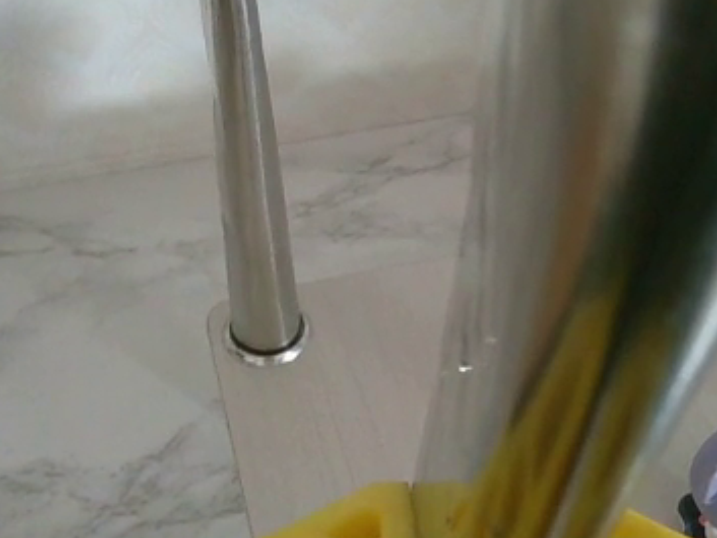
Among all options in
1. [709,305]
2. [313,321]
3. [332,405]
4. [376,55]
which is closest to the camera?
[709,305]

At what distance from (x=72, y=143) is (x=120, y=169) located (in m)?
0.030

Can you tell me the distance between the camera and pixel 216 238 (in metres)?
0.422

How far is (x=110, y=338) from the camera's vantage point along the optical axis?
1.241 feet

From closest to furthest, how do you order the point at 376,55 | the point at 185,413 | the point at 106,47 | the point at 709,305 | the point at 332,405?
the point at 709,305 → the point at 332,405 → the point at 185,413 → the point at 106,47 → the point at 376,55

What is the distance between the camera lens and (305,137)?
0.476 meters

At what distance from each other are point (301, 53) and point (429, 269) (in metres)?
0.158

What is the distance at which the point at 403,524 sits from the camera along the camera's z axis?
0.265ft

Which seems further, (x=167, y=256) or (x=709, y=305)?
(x=167, y=256)

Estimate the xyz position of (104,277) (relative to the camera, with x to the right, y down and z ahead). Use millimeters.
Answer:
(-121, 4, 403)

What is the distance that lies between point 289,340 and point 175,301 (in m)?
0.110

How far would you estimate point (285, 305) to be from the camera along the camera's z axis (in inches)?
11.40

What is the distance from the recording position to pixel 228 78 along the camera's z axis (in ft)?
0.753

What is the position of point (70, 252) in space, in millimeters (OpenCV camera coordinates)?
(-140, -8, 413)

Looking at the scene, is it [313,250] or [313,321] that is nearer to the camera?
[313,321]

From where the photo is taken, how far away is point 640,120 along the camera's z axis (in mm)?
44

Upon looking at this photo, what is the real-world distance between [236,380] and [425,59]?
24.3cm

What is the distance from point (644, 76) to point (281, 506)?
24.4 cm

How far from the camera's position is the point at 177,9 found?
1.295 feet

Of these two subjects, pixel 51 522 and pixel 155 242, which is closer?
pixel 51 522

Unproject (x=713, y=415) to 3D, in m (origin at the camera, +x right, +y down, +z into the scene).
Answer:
(0.134, 0.055, 0.284)

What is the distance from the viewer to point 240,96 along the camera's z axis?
0.233m

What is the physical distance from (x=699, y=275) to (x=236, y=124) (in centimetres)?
20.6
